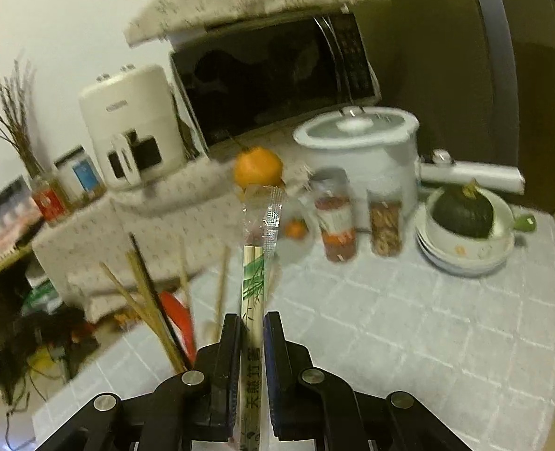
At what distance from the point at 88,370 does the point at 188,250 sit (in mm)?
401

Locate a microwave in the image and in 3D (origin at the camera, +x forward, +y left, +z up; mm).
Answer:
(275,74), at (573, -2, 334)

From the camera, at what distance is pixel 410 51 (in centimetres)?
64.6

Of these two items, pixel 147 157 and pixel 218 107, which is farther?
pixel 147 157

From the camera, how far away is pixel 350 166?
43.8cm

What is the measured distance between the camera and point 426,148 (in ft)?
2.596

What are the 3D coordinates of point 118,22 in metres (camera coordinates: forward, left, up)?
(0.631, 0.473, 0.654)

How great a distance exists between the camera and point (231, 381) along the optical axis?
0.250 ft

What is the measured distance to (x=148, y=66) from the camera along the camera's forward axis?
57.2 centimetres

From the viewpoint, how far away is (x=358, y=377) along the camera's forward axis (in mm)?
294

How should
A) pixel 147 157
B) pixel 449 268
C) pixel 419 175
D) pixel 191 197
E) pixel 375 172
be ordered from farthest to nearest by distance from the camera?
1. pixel 191 197
2. pixel 147 157
3. pixel 419 175
4. pixel 375 172
5. pixel 449 268

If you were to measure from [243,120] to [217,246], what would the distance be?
0.321m

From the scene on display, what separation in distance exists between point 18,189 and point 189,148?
708 millimetres

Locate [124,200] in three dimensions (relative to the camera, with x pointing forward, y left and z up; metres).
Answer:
(0.639, 0.376, 0.069)

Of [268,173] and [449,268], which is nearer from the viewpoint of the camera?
[449,268]

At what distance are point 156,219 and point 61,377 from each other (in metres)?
0.656

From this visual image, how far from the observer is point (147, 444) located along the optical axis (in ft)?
0.154

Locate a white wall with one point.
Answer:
(74, 13)

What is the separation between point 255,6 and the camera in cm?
48.0
